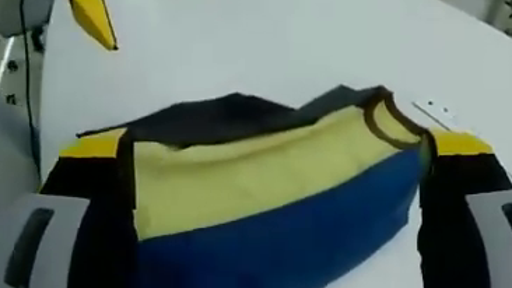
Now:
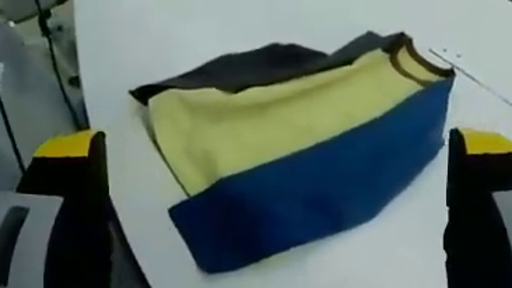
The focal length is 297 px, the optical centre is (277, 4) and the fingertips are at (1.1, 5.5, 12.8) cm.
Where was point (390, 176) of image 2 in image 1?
[343, 251]
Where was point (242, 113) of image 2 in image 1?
[185, 171]
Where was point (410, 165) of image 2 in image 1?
[369, 239]
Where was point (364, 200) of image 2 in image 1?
[304, 276]
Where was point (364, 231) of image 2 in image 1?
out of view
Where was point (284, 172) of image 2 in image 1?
[222, 240]
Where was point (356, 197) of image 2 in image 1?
[295, 273]
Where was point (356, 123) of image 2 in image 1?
[312, 190]
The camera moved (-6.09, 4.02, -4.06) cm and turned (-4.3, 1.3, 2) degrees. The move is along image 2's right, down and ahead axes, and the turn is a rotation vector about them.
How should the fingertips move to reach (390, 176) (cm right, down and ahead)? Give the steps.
Same point in image 1: (343, 251)
Lens distortion: too large to triangulate
Depth ≈ 26.8 cm
Right of the camera ≈ 12.5 cm
Down from the camera ≈ 18.9 cm
From the fingertips = (right, down, depth) − fingertips = (12.5, 18.9, 26.8) − (1.1, 5.5, 12.8) = (11.4, 13.4, 14.0) cm
Would closing now pinch that exact spot? no
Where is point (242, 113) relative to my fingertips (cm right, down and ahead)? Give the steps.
Same point in image 1: (185, 171)
Lens distortion: too large to triangulate
Depth ≈ 34.6 cm
Right of the camera ≈ -4.2 cm
Down from the camera ≈ 13.5 cm
From the fingertips = (right, down, depth) − fingertips = (-4.2, 13.5, 34.6) − (1.1, 5.5, 12.8) = (-5.3, 8.0, 21.8) cm
Would closing now pinch that exact spot? no
